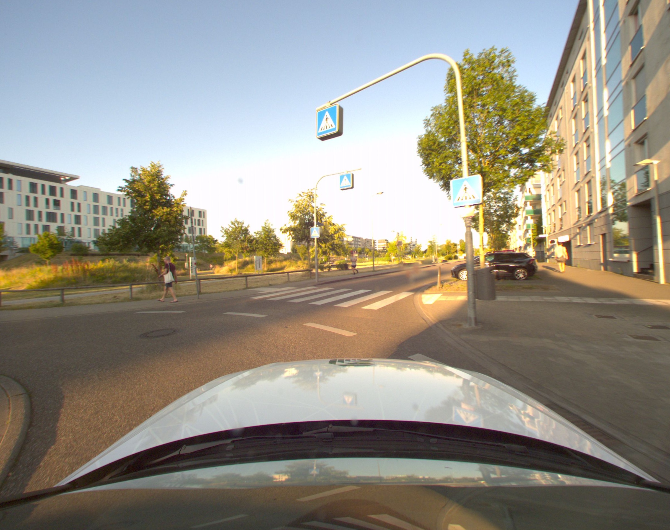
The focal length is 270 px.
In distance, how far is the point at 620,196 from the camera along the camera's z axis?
1362 cm

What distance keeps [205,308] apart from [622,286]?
14399 millimetres

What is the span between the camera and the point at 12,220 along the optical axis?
67.7 m

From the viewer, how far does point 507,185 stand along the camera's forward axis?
10000 mm

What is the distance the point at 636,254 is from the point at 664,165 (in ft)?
14.3

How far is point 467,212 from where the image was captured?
949 inches

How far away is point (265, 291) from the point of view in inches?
503

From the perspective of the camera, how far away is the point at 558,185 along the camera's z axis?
25.9 m

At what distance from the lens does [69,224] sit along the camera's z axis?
76.9 m

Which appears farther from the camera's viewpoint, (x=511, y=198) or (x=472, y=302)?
(x=511, y=198)

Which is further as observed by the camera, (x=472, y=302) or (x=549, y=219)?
(x=549, y=219)

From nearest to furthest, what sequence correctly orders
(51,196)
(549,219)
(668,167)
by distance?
(668,167), (549,219), (51,196)

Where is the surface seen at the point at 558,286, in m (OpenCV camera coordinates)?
(8.69, 0.81, 10.03)

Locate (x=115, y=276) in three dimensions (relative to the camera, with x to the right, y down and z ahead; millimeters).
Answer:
(-17679, 877, 22552)

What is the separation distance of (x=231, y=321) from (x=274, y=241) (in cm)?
3614

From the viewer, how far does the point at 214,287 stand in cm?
1677

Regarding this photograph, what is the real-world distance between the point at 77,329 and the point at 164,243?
8229 mm

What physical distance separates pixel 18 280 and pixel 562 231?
162 feet

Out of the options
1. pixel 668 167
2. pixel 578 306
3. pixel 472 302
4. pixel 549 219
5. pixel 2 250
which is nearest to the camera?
pixel 578 306

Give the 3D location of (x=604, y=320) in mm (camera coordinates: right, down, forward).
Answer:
(5440, 1106, 5192)

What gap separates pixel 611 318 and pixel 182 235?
1750 cm

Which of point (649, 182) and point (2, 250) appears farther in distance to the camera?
point (2, 250)

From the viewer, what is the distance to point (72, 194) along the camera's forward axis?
77.4m
